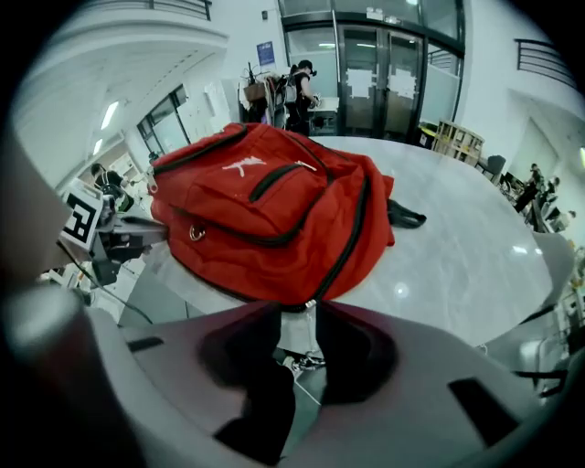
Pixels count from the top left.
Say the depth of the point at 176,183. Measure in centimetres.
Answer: 16.5cm
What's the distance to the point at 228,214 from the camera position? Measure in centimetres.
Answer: 16.2cm
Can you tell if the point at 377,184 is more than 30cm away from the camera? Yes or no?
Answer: no
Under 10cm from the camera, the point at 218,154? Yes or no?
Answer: no
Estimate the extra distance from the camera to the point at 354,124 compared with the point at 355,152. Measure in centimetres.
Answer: 185.4cm
